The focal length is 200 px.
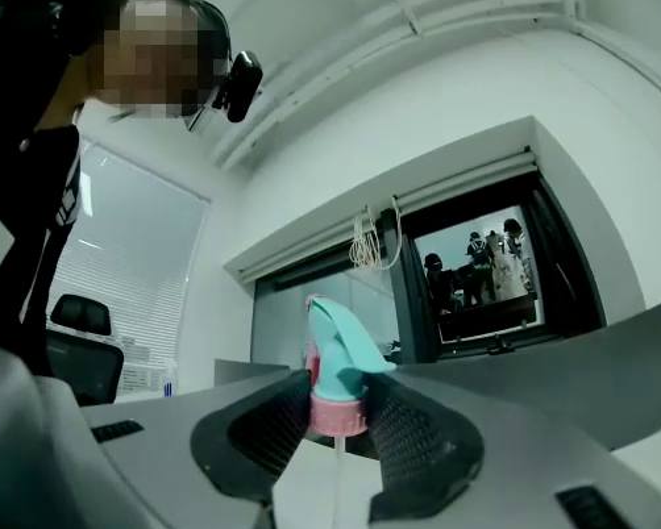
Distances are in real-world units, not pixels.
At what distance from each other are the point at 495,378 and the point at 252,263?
163.9cm

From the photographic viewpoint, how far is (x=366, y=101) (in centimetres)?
119.1

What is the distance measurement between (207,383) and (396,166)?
1868mm

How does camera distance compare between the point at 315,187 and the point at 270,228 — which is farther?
the point at 270,228

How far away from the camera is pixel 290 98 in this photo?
1292mm

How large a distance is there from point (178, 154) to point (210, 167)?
33.1cm

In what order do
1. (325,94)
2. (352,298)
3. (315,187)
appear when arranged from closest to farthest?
(315,187) < (352,298) < (325,94)

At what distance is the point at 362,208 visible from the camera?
1.043 m

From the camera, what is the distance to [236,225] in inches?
68.24

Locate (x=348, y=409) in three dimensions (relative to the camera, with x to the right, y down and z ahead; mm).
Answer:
(8, 72, 85)

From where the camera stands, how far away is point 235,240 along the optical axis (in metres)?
1.634

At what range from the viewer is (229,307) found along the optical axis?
1580mm

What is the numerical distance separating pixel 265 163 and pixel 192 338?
1.724m

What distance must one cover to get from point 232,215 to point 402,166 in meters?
1.625

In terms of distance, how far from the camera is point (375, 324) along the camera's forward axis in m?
1.094

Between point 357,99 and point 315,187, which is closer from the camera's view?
point 315,187

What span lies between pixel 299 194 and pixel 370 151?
19.69 inches

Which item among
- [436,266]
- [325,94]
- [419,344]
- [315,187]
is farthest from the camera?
[325,94]

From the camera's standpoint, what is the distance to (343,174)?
1015 millimetres

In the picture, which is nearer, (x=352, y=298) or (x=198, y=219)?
(x=352, y=298)

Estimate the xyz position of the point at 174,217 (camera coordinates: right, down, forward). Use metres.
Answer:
(-1.282, -0.392, 1.397)

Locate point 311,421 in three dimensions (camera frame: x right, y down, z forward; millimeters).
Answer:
(-11, 82, 87)

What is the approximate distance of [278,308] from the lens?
1.682 meters
